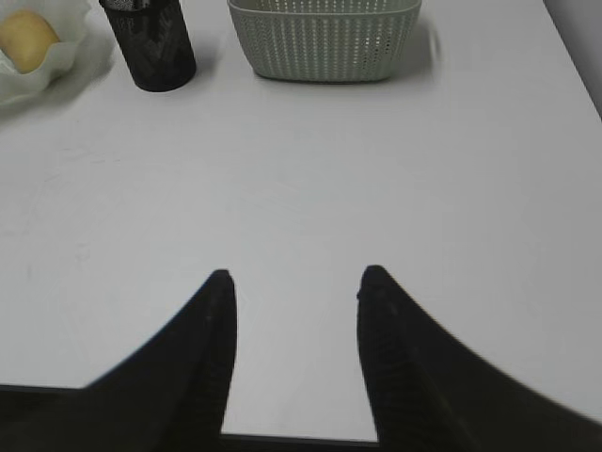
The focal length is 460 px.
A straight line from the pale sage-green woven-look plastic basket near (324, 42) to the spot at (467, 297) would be 10.7 inches long.
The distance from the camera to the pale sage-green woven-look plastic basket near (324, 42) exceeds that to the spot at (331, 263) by 3.5 inches.
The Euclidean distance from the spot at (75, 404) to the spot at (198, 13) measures 24.1 inches.
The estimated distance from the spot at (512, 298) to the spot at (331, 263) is 5.3 inches.
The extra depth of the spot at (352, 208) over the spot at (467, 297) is 2.2 inches.
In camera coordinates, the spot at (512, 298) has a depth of 13.4 inches.
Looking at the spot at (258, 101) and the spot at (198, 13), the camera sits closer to the spot at (258, 101).
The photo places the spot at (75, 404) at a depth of 2.5 inches.
